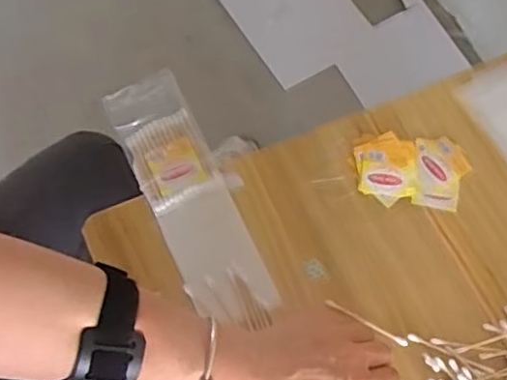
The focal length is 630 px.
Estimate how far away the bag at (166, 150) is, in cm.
53.6
